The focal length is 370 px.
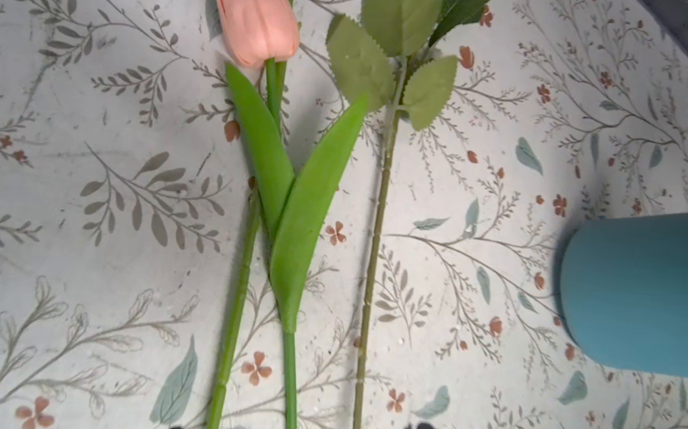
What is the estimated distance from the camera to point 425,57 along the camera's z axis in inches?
9.81

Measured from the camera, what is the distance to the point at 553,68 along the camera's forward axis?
12.69 inches

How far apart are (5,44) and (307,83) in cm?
13.3

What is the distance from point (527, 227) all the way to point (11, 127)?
0.987ft

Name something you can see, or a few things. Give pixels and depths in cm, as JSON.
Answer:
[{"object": "pink tulip", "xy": [254, 12], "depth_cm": 16.0}]

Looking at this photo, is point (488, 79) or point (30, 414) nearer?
point (30, 414)

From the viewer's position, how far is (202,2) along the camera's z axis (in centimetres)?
17.9

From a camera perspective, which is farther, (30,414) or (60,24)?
(60,24)

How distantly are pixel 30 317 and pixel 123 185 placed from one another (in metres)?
0.06

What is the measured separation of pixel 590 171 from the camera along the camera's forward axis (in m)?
0.33

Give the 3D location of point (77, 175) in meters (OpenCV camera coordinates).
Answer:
(-0.110, -0.015, 0.141)

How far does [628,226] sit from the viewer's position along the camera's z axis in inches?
10.61

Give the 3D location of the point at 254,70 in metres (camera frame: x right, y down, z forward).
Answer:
(-0.046, -0.068, 0.189)

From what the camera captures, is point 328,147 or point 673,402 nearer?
point 328,147

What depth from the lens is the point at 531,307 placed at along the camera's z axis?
0.27m

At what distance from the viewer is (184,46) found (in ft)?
0.56

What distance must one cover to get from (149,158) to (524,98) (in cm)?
26.5

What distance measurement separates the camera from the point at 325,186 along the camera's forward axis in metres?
0.17
